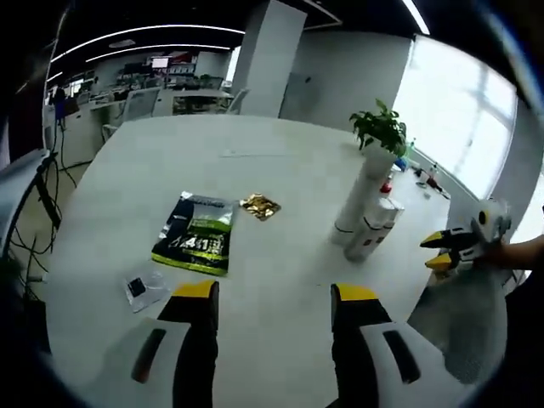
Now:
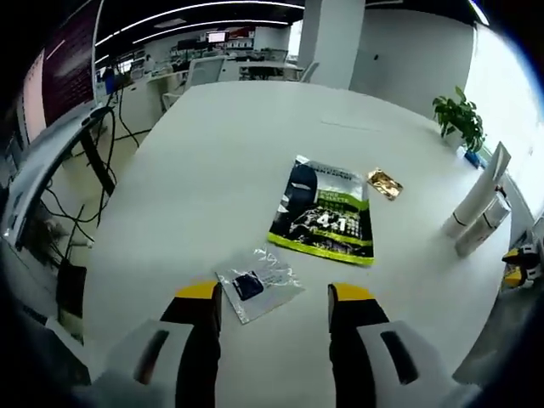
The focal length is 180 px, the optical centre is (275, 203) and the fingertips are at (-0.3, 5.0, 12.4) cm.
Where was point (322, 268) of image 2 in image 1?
[187, 277]
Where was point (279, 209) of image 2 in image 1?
[160, 236]
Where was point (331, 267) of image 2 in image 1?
[195, 276]
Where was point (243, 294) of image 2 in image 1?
[134, 293]
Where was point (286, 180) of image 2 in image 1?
[170, 213]
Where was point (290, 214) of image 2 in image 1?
[168, 239]
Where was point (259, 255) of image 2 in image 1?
[145, 268]
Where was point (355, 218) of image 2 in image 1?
[218, 238]
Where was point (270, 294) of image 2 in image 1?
[150, 294]
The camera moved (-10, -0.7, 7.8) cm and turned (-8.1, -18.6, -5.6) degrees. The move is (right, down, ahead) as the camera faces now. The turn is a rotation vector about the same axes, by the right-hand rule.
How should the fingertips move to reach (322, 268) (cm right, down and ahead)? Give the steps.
Match in image 1: (187, 277)
Lens distortion: too large to triangulate
Depth by eye ≈ 16.7 cm
Right of the camera ≈ 4.7 cm
Down from the camera ≈ 6.4 cm
Offset = (right, down, depth) - fingertips = (4.7, 6.4, 16.7) - (-0.3, 5.0, 12.4) = (5.0, 1.4, 4.3) cm
Would closing now pinch that exact spot? no
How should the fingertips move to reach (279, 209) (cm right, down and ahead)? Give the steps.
Match in image 1: (160, 236)
Lens distortion: too large to triangulate
Depth by eye ≈ 21.0 cm
Right of the camera = (x - centre x) × depth / focal length = (279 - 275) × 21.0 / 180 = 0.5 cm
Down from the camera = (y - centre y) × depth / focal length = (209 - 203) × 21.0 / 180 = 0.7 cm
Offset = (right, down, depth) - fingertips = (0.5, 0.7, 21.0) - (-0.3, 5.0, 12.4) = (0.8, -4.3, 8.6) cm
Would closing now pinch that exact spot? no
